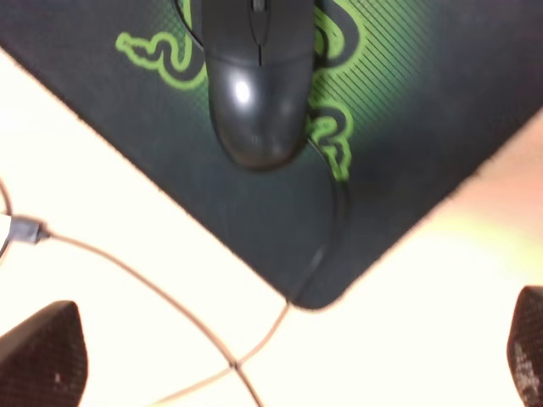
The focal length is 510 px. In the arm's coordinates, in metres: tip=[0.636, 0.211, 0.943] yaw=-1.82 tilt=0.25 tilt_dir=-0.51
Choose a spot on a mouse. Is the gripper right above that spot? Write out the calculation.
Mouse: at (259, 41)
Spot straight below the gripper: (259, 205)
Error right in the picture ≈ 0.000 m
Error up in the picture ≈ 0.090 m
Picture right, in the arm's axes = (cos(yaw), sin(yaw)) = (cos(-1.82), sin(-1.82)) = (-0.247, -0.969)
Picture up, in the arm's axes = (-sin(yaw), cos(yaw)) = (0.969, -0.247)
Move = error right × picture right + error up × picture up = 0.000 × (-0.247, -0.969) + 0.090 × (0.969, -0.247) = (0.087, -0.022) m
New position = tip + move = (0.636, 0.211) + (0.087, -0.022) = (0.723, 0.189) m
Length of the move = √(0.087² + (-0.022)²) = 0.090 m
Lined up (within 0.02 m)? 0.090 ≥ 0.02, so no
